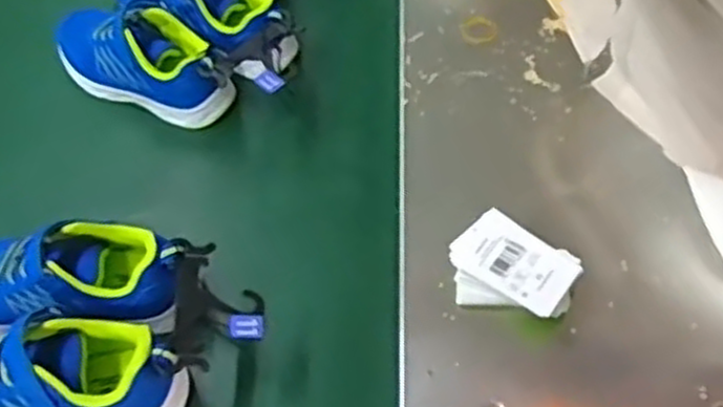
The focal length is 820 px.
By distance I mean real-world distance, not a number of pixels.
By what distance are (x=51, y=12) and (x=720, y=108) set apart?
3.772 feet

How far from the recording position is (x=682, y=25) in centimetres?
52.9

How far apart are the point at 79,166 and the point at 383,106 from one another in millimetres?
720

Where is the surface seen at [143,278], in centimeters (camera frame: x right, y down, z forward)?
(-15.7, 5.4, 59.1)

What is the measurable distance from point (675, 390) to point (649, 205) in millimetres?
154

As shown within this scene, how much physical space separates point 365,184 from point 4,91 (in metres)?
0.796

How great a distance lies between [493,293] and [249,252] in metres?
0.202

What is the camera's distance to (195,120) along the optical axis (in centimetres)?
75.0

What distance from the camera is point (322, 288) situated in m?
0.641

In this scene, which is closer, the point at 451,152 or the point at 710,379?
the point at 710,379

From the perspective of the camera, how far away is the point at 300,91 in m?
0.770

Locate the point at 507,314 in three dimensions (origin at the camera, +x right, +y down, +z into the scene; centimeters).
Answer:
(10.5, 8.0, 59.2)

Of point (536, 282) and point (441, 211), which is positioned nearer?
point (536, 282)

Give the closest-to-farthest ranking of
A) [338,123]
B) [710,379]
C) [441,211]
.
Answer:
1. [710,379]
2. [441,211]
3. [338,123]

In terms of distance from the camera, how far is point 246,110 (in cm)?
76.9

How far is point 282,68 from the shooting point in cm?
71.8

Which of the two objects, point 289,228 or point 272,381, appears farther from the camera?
point 289,228

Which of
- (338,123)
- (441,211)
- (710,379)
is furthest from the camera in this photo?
(338,123)

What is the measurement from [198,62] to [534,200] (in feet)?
1.018

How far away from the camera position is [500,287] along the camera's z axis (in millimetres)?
579

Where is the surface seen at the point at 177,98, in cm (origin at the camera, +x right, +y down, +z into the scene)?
(-16.4, -9.4, 72.8)

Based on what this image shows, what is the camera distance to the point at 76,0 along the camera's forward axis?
1.405 meters

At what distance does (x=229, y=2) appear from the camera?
79.6 centimetres
